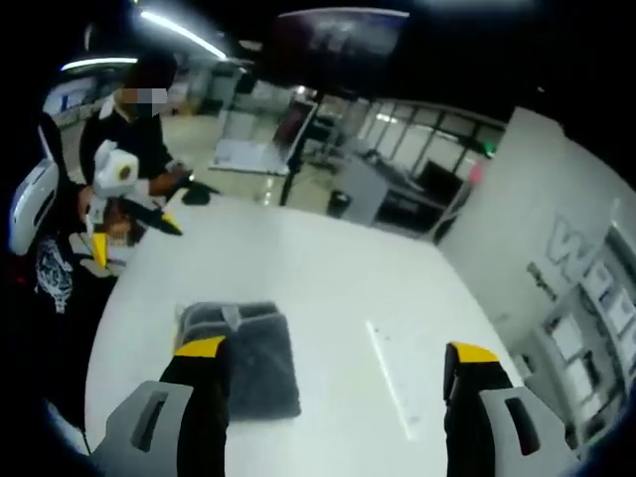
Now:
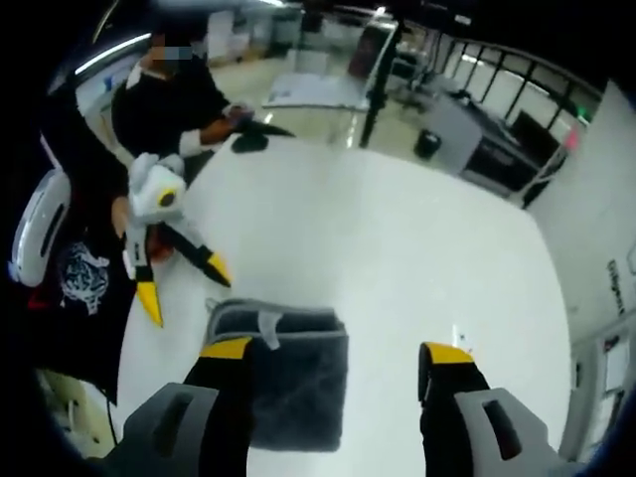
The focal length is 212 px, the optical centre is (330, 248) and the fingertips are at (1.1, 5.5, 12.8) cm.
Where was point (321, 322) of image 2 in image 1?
[267, 309]
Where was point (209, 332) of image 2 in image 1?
[182, 326]
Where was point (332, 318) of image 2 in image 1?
[274, 306]
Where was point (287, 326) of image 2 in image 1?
[244, 314]
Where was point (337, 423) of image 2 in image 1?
[293, 387]
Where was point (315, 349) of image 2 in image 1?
[266, 327]
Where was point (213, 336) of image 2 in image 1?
[186, 328]
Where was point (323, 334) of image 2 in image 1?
[270, 315]
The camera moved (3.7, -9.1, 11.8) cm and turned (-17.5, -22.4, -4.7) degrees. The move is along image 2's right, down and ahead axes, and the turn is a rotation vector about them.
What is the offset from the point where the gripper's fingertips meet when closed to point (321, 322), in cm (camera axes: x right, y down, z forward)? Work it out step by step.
In image 1: (267, 309)
Lens distortion: small
Without the rotation = (267, 309) rotated by (17.5, 22.4, 4.7) degrees = (351, 239)
Parallax in y = 239 − 322 = -83 px
Pixels from centre = 239 − 248 = -9 px
Depth = (focal length × move down − pixels from centre × move ahead) ÷ parallax = (212 × (-9.1) − (-9) × 11.8) ÷ (-83) = (-1929.2 − (-106.2)) ÷ (-83) = -1823 ÷ (-83) = 22.0 cm
Right of the camera ≈ -0.9 cm
Down from the camera ≈ 7.9 cm
Offset = (right, down, depth) − fingertips = (-0.9, 7.9, 22.0) − (1.1, 5.5, 12.8) = (-2.0, 2.4, 9.2) cm
Between the fingers? no
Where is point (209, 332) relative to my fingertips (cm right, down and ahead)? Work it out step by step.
In image 1: (182, 326)
Lens distortion: large, but it mostly cancels out here
Without the rotation = (182, 326) rotated by (17.5, 22.4, 4.7) degrees = (285, 244)
Parallax in y = 244 − 332 = -88 px
Pixels from centre = 244 − 248 = -4 px
Depth = (focal length × move down − pixels from centre × move ahead) ÷ parallax = (212 × (-9.1) − (-4) × 11.8) ÷ (-88) = (-1929.2 − (-47.2)) ÷ (-88) = -1882 ÷ (-88) = 21.4 cm
Right of the camera ≈ -14.9 cm
Down from the camera ≈ 10.3 cm
Offset = (right, down, depth) − fingertips = (-14.9, 10.3, 21.4) − (1.1, 5.5, 12.8) = (-16.0, 4.8, 8.6) cm
Between the fingers? no
